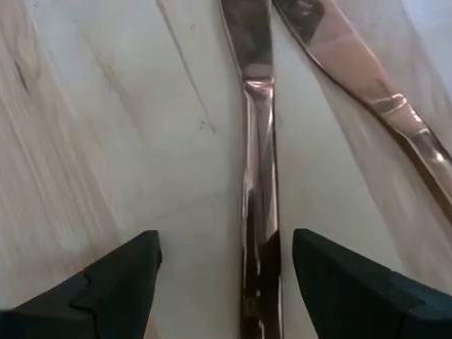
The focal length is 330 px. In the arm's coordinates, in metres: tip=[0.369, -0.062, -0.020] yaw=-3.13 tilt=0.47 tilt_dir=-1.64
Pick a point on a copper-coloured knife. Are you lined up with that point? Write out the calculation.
Copper-coloured knife: at (328, 37)
Spot straight below the gripper: (227, 246)
Offset right in the picture ≈ 0.034 m
Offset up in the picture ≈ 0.070 m
Picture right, in the arm's axes = (cos(yaw), sin(yaw)) = (cos(-3.13), sin(-3.13)) = (-1.000, -0.012)
Picture up, in the arm's axes = (-sin(yaw), cos(yaw)) = (0.012, -1.000)
Move = offset right × picture right + offset up × picture up = 0.034 × (-1.000, -0.012) + 0.070 × (0.012, -1.000) = (-0.033, -0.070) m
Goal = tip + move = (0.369, -0.062) + (-0.033, -0.070) = (0.336, -0.132) m
Length of the move = √((-0.033)² + (-0.070)²) = 0.077 m
Lined up (within 0.02 m)? 0.077 ≥ 0.02, so no
